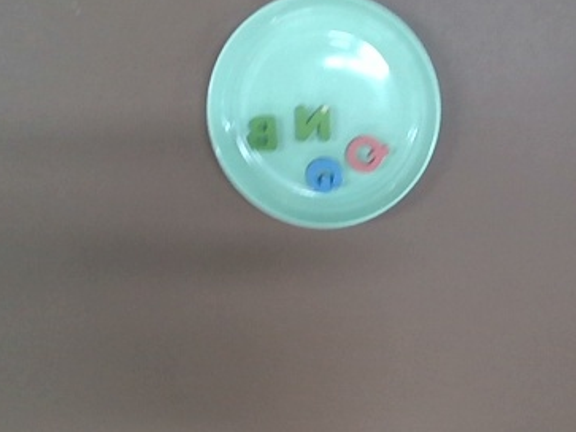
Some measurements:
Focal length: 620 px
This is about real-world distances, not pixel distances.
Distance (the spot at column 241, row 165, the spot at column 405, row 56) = 0.172 m.
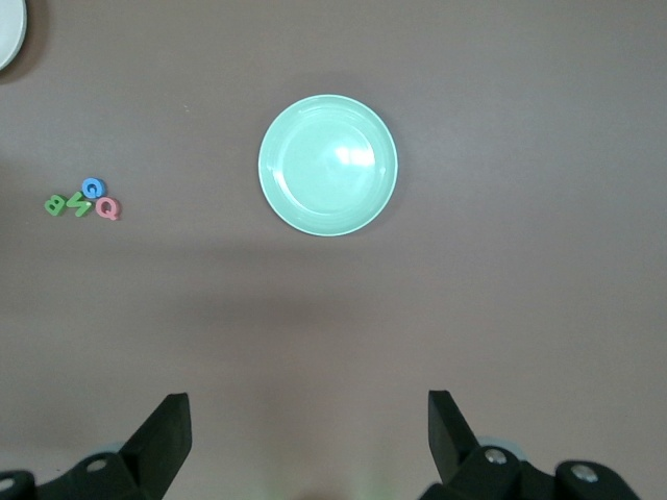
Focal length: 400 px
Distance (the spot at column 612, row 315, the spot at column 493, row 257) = 0.203 m.
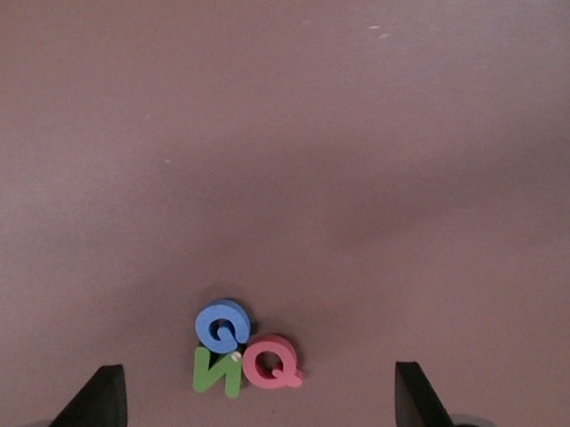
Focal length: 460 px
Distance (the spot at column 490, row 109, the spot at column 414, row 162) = 0.047 m.
